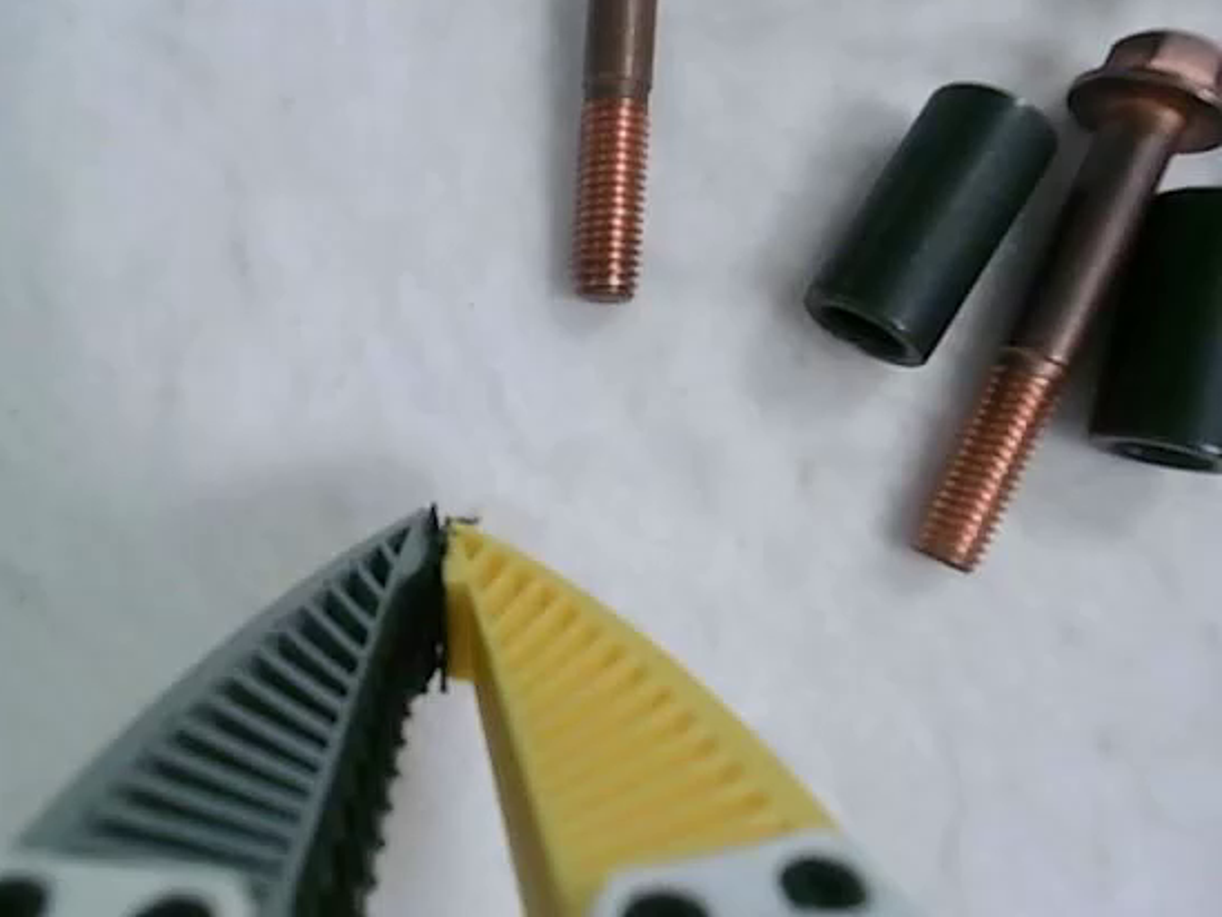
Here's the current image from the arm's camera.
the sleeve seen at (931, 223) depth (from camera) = 13.0 cm
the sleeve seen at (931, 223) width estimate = 1.8 cm
